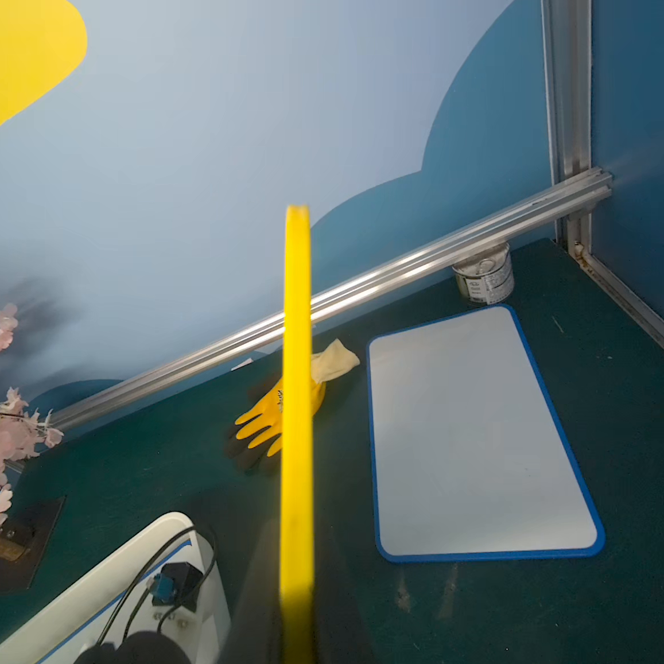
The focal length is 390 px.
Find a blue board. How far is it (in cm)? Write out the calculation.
Pixel: (483, 435)
Endpoints: (478, 309), (491, 560)
Size in pixels = √((491 - 478)² + (560 - 309)²) = 251 px
True size ≈ 31.1 cm
Depth = focal length × true size / size in pixels = 390 × 31.1 / 251 = 48.3 cm
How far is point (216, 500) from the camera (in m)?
0.590
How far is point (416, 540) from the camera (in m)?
0.424
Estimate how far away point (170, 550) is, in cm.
53.6
